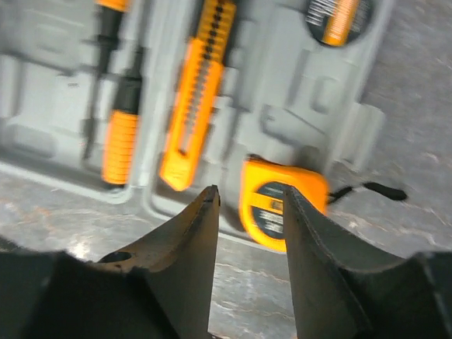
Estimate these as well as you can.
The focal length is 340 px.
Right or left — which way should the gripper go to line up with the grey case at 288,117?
right
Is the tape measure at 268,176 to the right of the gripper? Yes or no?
yes
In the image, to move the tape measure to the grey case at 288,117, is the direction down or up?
up
